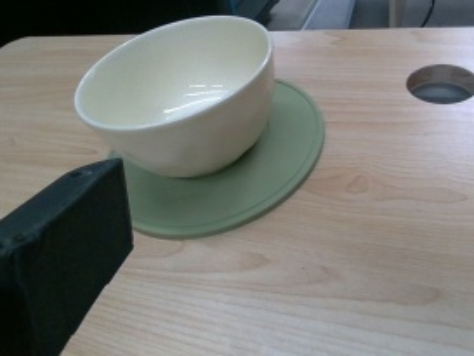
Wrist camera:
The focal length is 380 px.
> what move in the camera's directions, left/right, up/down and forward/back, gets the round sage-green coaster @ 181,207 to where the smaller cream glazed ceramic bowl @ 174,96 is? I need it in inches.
left 0.8 inches / up 2.9 inches / forward 2.2 inches
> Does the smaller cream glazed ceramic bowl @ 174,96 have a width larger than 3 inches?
yes
